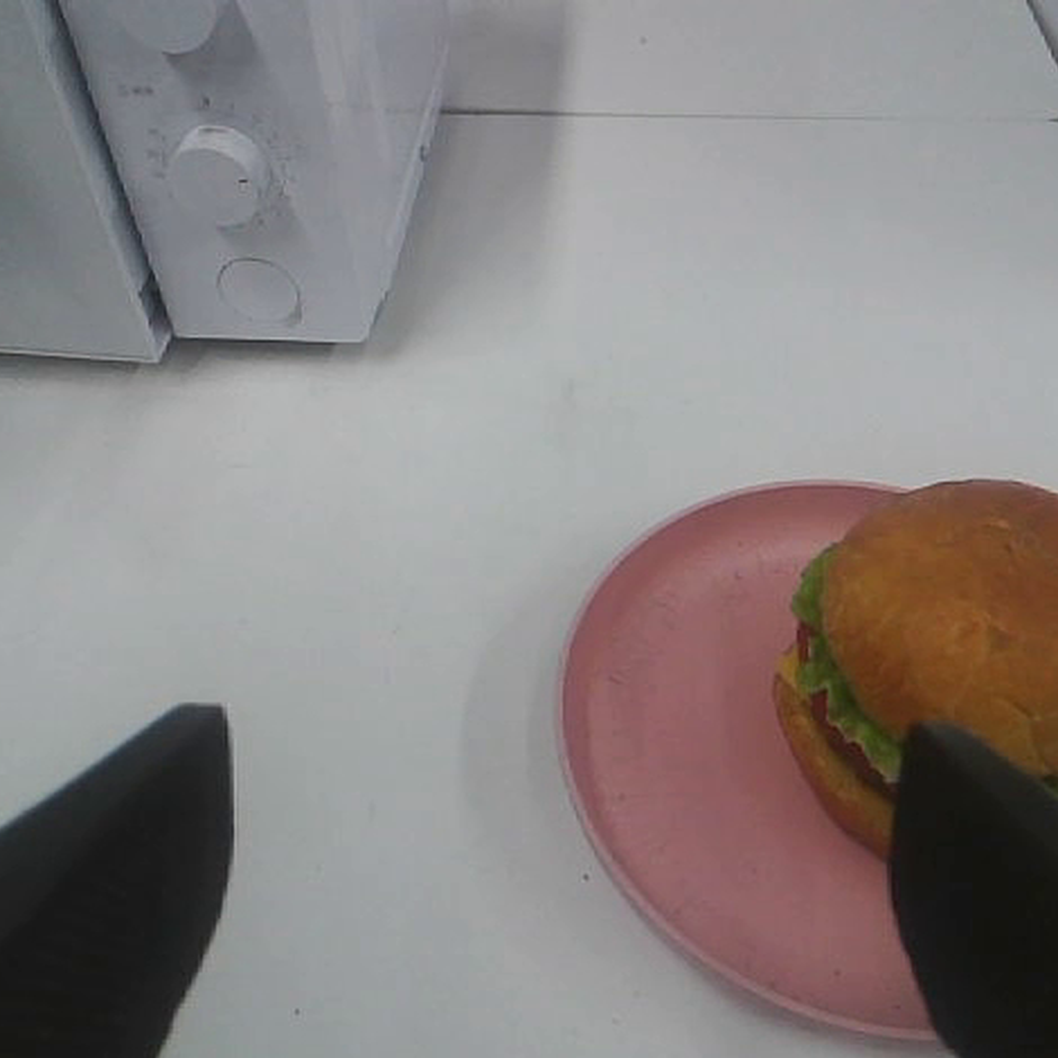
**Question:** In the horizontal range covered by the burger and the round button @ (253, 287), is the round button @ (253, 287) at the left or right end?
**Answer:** left

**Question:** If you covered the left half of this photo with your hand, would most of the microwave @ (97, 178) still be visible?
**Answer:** no

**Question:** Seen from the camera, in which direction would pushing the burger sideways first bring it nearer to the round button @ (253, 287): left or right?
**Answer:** left

